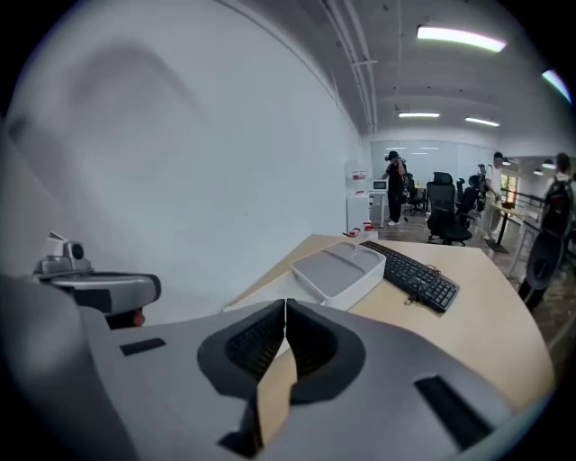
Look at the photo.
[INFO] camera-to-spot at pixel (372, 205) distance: 427.7 centimetres
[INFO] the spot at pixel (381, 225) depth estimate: 253.0 centimetres
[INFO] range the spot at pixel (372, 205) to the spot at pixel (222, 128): 508.6 centimetres
